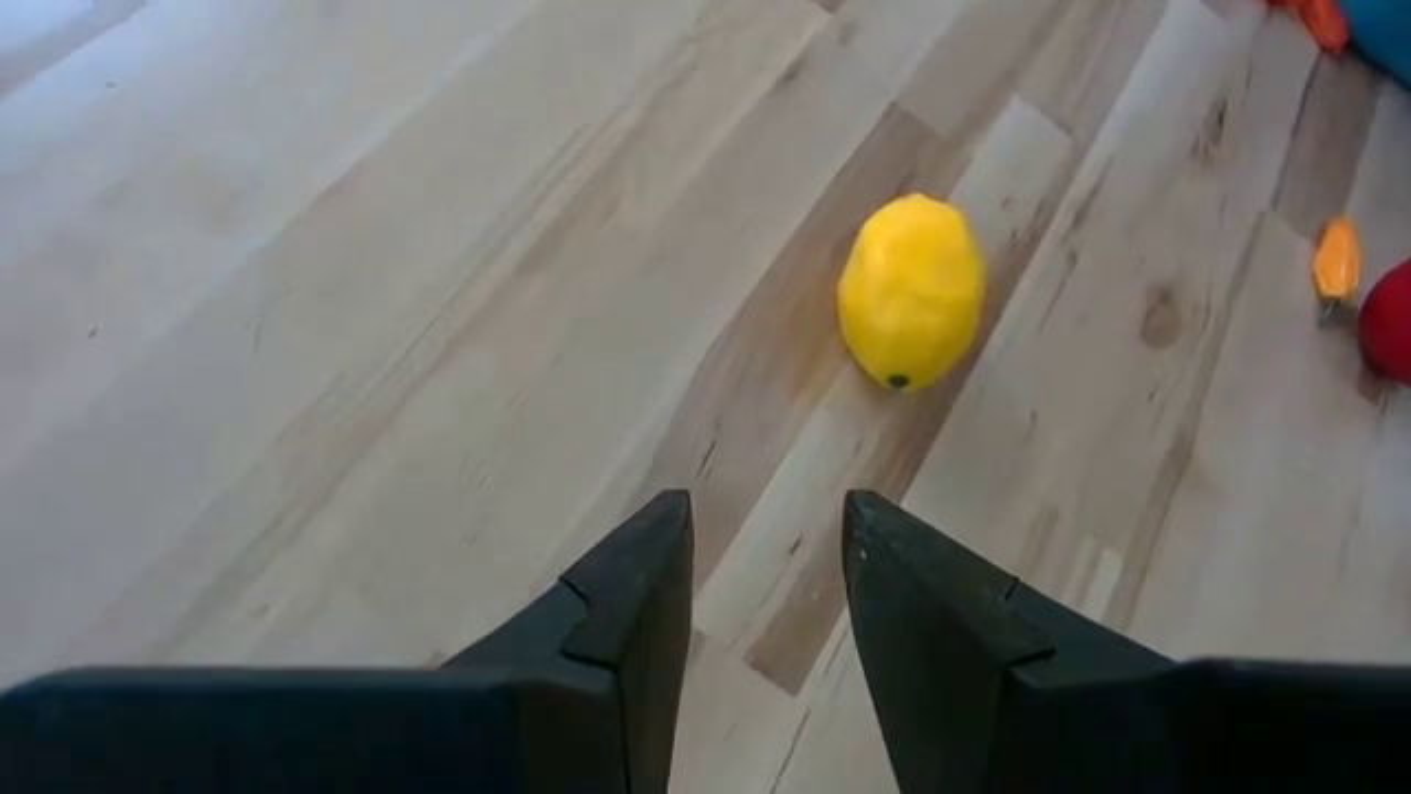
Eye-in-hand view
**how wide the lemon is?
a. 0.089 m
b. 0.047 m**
b. 0.047 m

